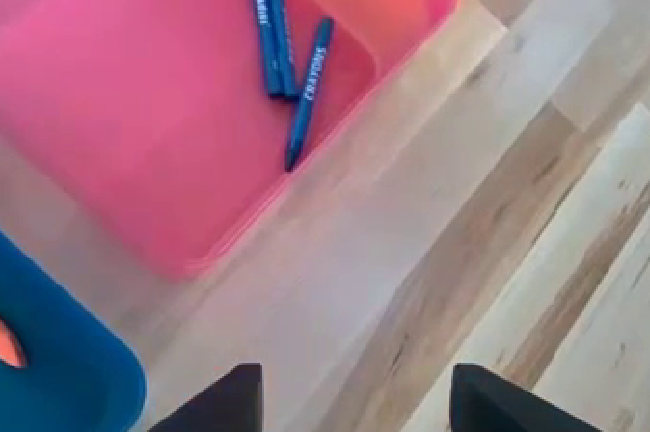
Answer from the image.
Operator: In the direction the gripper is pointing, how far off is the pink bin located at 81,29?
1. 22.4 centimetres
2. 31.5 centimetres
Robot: 1
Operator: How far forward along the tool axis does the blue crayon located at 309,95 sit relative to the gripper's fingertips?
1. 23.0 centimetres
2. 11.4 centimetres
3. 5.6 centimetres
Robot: 1
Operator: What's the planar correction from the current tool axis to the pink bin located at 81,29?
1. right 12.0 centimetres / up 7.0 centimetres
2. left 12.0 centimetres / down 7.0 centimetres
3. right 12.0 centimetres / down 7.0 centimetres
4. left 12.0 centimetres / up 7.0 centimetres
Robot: 4
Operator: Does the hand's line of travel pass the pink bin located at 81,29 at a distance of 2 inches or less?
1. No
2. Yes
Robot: 1
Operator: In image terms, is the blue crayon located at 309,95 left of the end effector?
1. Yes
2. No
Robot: 1
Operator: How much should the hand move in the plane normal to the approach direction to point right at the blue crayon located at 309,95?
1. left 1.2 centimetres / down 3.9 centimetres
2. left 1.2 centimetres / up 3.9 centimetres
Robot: 2
